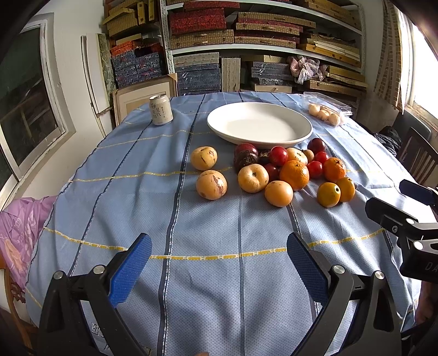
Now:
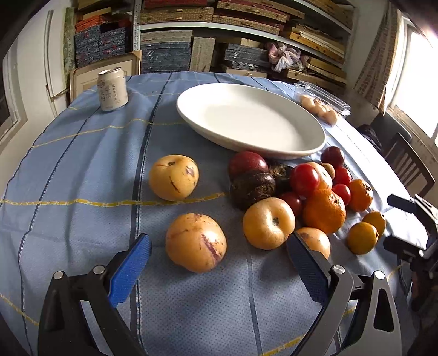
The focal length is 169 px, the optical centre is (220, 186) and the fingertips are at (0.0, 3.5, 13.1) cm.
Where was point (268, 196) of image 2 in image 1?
[252, 163]
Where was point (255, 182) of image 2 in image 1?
[243, 155]
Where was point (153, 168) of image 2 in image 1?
[192, 153]
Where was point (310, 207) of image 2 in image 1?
[281, 171]
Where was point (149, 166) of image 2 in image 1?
[190, 154]
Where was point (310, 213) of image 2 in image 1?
[282, 174]
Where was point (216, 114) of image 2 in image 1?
[235, 125]
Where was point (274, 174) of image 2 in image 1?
[263, 156]
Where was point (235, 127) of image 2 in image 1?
[246, 132]
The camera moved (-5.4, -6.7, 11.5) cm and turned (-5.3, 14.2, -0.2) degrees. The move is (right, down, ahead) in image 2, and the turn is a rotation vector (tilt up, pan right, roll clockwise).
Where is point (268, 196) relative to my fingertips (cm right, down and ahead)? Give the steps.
Same point in image 1: (252, 163)
Lens distortion: small
With the camera's turn undone = (252, 163) rotated by (5.3, -14.2, 0.2) degrees = (210, 147)
Parallax in x = 210 − 268 = -58 px
Pixels from centre = 210 − 220 = -10 px
Depth = (focal length × move right − pixels from centre × move ahead) / parallax = (169 × (-5.4) − (-10) × 11.5) / (-58) = (-912.6 − (-115)) / (-58) = -797.6 / (-58) = 13.8 cm
Right of the camera ≈ 4.1 cm
Down from the camera ≈ 0.8 cm
From the fingertips = (right, down, depth) − fingertips = (4.1, 0.8, 13.8) − (0.0, 3.5, 13.1) = (4.1, -2.7, 0.7) cm
Between the fingers? no
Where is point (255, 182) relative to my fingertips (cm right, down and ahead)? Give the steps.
Same point in image 1: (243, 155)
Lens distortion: small
With the camera's turn undone = (243, 155) rotated by (5.3, -14.2, 0.2) degrees = (201, 139)
Parallax in x = 201 − 255 = -54 px
Pixels from centre = 201 − 220 = -19 px
Depth = (focal length × move right − pixels from centre × move ahead) / parallax = (169 × (-5.4) − (-19) × 11.5) / (-54) = (-912.6 − (-218.5)) / (-54) = -694.1 / (-54) = 12.9 cm
Right of the camera = (x − centre x) × depth / focal length = (255 − 220) × 12.9 / 169 = 2.7 cm
Down from the camera = (y − centre y) × depth / focal length = (182 − 186) × 12.9 / 169 = -0.3 cm
From the fingertips = (right, down, depth) − fingertips = (2.7, -0.3, 12.9) − (0.0, 3.5, 13.1) = (2.7, -3.8, -0.2) cm
Between the fingers? no
